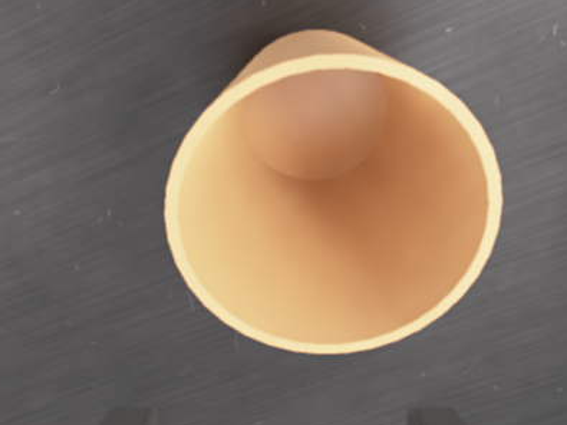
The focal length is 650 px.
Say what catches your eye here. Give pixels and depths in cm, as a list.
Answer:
- cup (332, 198): 23.7 cm

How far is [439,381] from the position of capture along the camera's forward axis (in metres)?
0.301

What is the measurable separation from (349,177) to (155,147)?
0.074m

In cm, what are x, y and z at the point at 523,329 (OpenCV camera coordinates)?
(10.6, 5.2, 28.8)

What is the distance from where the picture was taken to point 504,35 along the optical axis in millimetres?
229

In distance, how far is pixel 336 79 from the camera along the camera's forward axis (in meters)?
0.232

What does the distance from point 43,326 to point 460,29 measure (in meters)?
0.210

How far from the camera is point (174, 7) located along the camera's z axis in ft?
0.734

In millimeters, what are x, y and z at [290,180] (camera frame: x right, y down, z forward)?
(3, -12, 246)

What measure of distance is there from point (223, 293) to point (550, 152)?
14.6 cm

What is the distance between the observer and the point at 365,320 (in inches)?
7.32

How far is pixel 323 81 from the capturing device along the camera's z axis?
23.2 cm

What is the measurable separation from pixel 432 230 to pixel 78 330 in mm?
171

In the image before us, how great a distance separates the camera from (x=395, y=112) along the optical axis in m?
0.227

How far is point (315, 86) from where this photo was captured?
23.3cm
